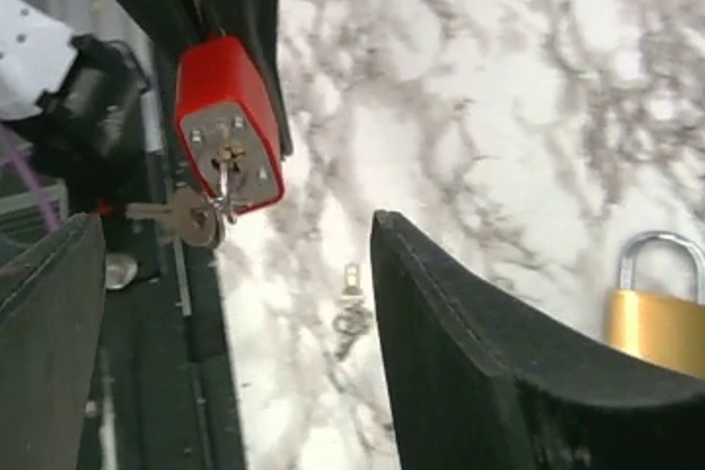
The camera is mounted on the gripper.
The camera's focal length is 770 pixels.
The depth at the red padlock near 226,118 is 17.5cm.
The distance separating the brass padlock near 664,329 from the fingertips is 44.8cm.
The left-right offset of the red padlock near 226,118 with respect to the end effector is 0.3cm to the left.
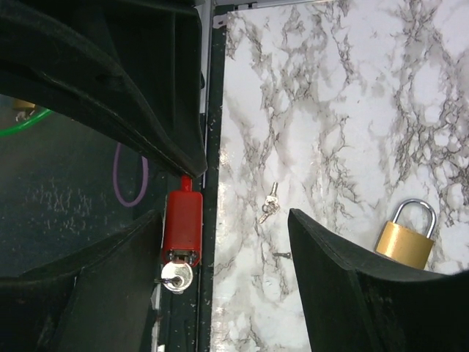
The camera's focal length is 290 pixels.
The depth at the red padlock near 183,225 is 13.5cm.
The distance separating the brass padlock near 407,247 from the fingertips is 36.8cm.
The left-right offset of the red padlock near 183,225 with respect to the end effector is 1.9cm to the left.
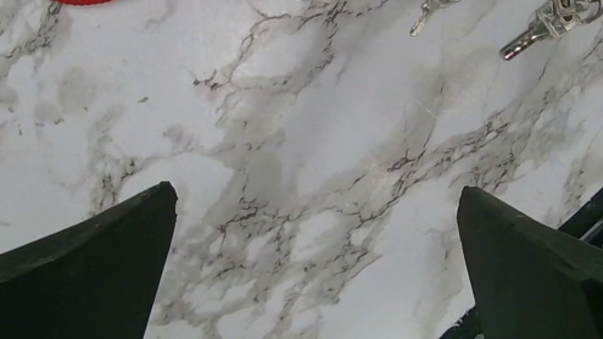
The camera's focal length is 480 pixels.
The depth at the key near 436,0 is 24.4cm.
The left-right offset of the key near 436,0 with respect to the end effector is 5.8cm to the right.
